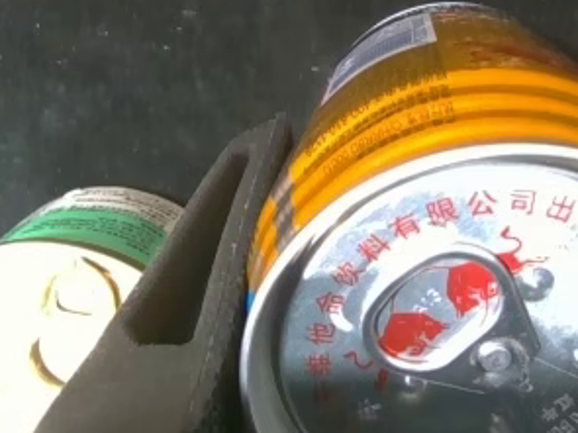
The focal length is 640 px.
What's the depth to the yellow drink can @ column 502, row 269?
7.8 cm
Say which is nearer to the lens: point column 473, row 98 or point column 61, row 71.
Point column 473, row 98
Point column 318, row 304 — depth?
8.4 cm
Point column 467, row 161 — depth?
7.3 cm
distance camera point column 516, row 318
8.0 cm
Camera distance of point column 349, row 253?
8.0 cm
